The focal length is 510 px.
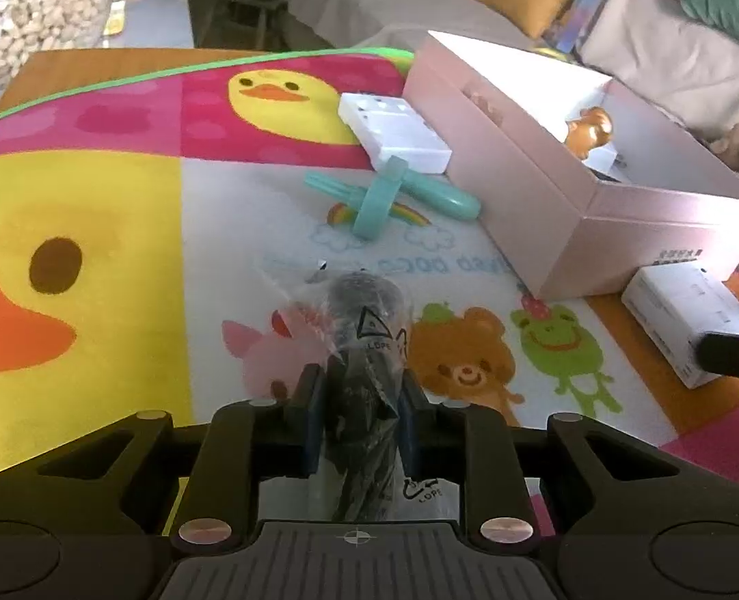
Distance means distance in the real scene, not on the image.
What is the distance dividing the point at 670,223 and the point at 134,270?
253 mm

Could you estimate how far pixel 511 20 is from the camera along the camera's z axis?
4.215 ft

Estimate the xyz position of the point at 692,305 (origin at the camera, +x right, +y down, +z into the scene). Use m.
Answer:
(0.168, 0.006, 0.229)

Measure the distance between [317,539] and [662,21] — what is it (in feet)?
4.468

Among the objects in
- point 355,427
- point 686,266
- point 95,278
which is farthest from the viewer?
point 686,266

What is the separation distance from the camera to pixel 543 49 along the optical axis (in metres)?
1.133

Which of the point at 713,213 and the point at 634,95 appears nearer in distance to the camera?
the point at 713,213

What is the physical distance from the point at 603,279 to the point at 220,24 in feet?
6.592

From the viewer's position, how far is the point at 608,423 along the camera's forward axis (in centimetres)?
19.4

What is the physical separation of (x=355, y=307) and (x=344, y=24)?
1272mm

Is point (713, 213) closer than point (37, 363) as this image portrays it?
No

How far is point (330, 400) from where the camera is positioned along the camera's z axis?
0.414ft

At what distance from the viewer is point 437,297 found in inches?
8.84

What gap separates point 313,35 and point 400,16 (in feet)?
1.502

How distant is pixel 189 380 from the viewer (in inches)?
6.34

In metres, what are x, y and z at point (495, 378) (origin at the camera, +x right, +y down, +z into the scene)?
(0.050, 0.032, 0.199)

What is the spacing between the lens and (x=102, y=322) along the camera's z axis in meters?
0.164

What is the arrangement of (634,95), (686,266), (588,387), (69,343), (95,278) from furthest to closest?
(634,95)
(686,266)
(588,387)
(95,278)
(69,343)

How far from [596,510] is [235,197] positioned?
0.700 ft

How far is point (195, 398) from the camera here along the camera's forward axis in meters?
0.157

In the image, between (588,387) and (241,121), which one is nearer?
(588,387)

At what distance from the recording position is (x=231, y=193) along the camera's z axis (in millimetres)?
238

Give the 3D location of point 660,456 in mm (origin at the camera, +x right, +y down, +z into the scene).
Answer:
(50, 28, 76)
